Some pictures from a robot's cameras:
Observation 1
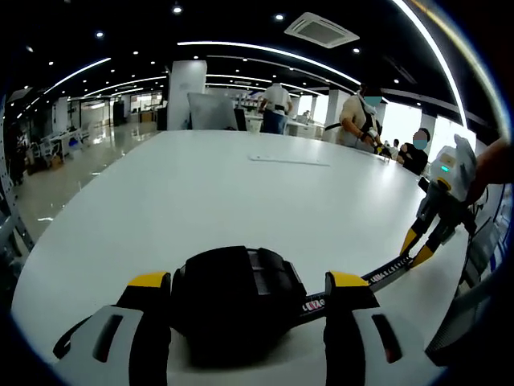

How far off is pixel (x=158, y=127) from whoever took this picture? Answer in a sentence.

The camera is 3.52 m from pixel (x=158, y=127).

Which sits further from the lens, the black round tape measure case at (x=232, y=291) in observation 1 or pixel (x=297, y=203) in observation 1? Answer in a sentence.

I think pixel (x=297, y=203) in observation 1.

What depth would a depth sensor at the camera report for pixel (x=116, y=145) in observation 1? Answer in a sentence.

Pixel (x=116, y=145) in observation 1 sits about 3.07 m away.

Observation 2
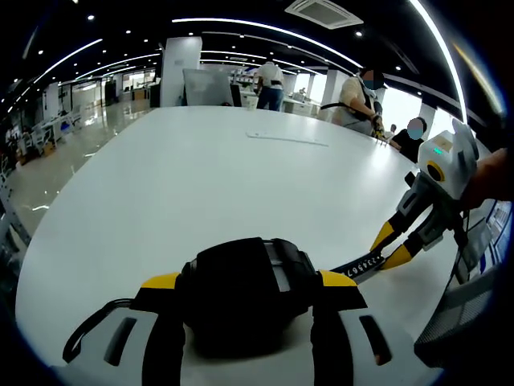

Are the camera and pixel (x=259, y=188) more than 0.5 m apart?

nope

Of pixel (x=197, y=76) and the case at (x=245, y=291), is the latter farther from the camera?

nope

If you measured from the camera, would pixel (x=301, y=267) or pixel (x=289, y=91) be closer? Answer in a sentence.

It's pixel (x=301, y=267).

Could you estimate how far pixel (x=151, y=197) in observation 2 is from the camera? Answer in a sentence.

It's about 0.22 m away.

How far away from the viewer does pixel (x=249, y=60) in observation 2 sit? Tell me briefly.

Maybe 4.97 m.

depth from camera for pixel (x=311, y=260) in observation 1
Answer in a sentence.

Its depth is about 0.20 m.

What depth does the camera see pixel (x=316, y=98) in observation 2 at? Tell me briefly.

5.21 m or so.

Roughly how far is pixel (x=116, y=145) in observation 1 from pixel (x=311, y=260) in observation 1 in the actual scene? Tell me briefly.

Just about 4.71 m.

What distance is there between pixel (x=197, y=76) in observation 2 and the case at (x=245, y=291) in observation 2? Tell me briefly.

roughly 1.29 m

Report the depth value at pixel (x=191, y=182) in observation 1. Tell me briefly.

Around 0.34 m.

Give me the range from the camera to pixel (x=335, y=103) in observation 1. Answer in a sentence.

It's roughly 4.73 m from the lens.

